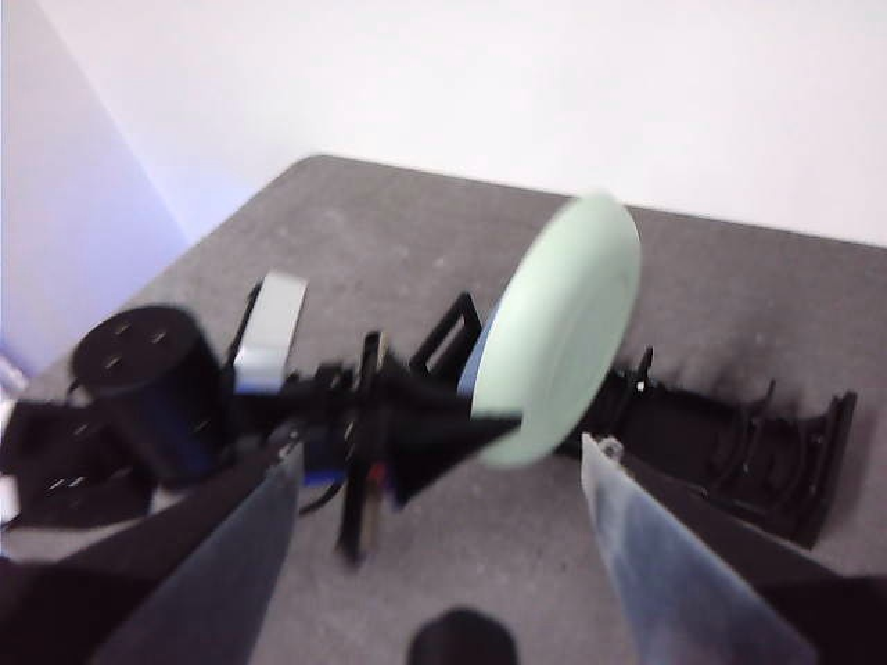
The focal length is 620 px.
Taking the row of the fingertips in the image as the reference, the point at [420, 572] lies below it.
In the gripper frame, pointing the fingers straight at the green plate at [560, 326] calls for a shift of 65 mm right and 62 mm down.
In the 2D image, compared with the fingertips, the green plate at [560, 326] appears higher.
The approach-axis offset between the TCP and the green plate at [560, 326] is 239 mm.
